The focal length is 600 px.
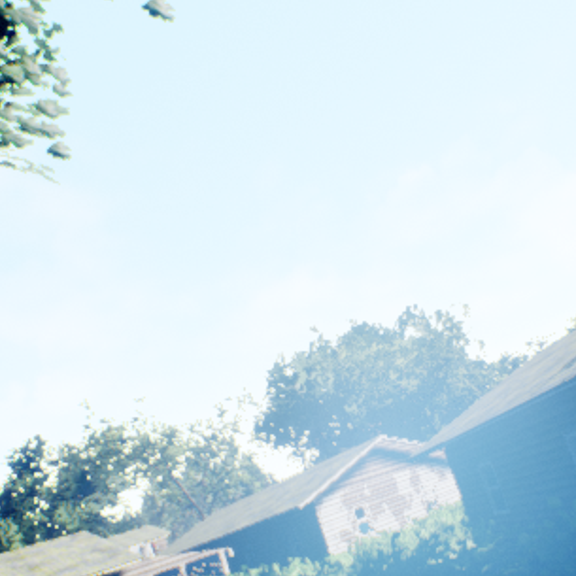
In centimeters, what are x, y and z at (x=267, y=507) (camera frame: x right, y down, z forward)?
(-102, 1224, 3255)

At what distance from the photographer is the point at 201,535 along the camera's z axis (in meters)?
38.7

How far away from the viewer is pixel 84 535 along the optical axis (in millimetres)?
29459

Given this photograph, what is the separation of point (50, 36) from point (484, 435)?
13937 mm

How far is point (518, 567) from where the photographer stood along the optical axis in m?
4.15

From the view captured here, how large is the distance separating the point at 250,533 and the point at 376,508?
308 inches

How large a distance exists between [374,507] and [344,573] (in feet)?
85.5

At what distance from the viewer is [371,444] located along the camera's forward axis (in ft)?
102

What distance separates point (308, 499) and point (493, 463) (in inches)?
532

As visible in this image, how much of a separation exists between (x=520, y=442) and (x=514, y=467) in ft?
3.10

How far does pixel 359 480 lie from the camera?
1191 inches

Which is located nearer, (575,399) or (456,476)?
(575,399)

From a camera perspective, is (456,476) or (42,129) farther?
(456,476)

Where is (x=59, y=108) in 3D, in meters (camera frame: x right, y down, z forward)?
(-4.34, -3.37, 13.77)

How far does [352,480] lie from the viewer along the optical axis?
1182 inches

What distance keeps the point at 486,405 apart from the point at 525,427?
9.09 feet

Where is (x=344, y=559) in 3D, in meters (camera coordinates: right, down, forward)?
(1.87, 8.96, 18.63)

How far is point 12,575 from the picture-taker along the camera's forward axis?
81.7 ft

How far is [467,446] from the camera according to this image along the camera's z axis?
17585 millimetres

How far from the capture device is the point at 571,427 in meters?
12.4
